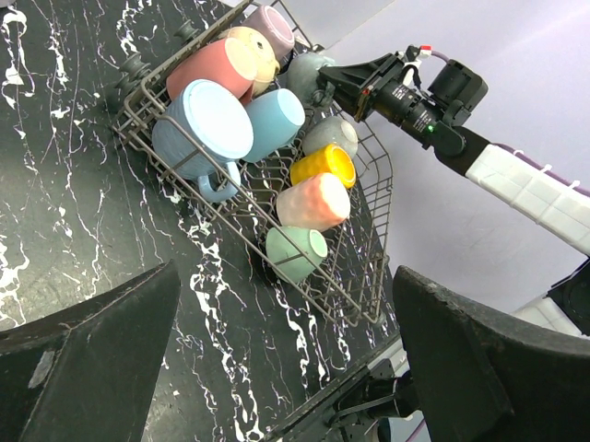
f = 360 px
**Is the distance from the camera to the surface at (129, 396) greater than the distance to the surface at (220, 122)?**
no

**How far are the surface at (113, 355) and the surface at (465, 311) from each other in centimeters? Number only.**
9.1

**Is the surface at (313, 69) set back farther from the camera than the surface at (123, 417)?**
yes

